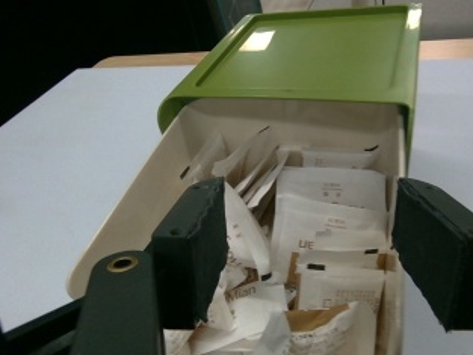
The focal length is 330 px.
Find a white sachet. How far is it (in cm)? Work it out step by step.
Location: (345, 186)
Edges: (279, 177), (384, 191)
Size in the image = sqrt((384 - 279)^2 + (191 - 177)^2) = 106 px
Physical size: about 6.5 cm
Distance from the camera = focal length * physical size / size in the image = 330 * 6.5 / 106 = 20.2 cm
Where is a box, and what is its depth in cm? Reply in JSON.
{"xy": [309, 71], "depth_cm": 19.0}
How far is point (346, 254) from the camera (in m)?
0.17
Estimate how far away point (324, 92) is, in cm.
16.7
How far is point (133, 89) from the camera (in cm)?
50.2
